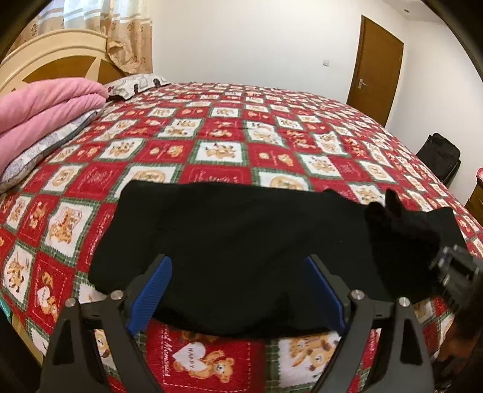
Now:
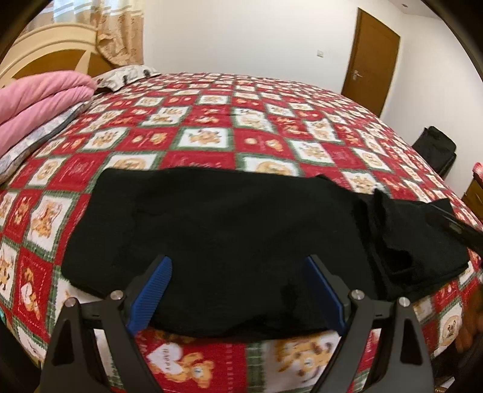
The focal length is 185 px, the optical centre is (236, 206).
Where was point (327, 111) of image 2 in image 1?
[334, 123]
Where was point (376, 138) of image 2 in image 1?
[381, 149]
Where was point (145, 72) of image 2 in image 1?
[155, 81]
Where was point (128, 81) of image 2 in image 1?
[139, 89]
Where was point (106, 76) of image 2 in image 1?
[117, 83]
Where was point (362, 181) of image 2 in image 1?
[367, 193]
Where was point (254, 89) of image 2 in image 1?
[263, 101]
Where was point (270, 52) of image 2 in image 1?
[277, 61]
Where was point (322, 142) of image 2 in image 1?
[330, 155]
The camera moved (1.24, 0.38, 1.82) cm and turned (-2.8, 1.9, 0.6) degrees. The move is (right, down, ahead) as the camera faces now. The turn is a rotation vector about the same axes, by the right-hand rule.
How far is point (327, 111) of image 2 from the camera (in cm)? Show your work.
Same point in image 1: (334, 123)
Lens distortion: too large to triangulate
Depth ≈ 54.8 cm
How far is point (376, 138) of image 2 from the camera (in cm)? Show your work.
Same point in image 1: (381, 149)
Lens distortion: too large to triangulate
Depth ≈ 46.3 cm
